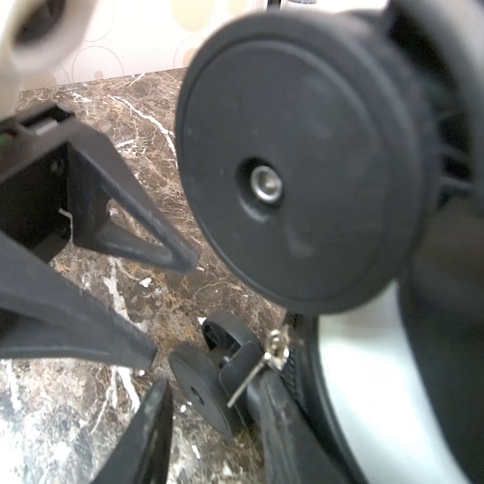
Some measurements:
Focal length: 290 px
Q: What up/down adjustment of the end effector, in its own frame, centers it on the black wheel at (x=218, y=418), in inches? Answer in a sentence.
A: You'd move 2.9 in down.
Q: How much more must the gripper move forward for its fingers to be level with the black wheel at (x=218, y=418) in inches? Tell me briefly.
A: 1.4 in more.
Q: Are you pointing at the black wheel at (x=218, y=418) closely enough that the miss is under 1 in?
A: Nope.
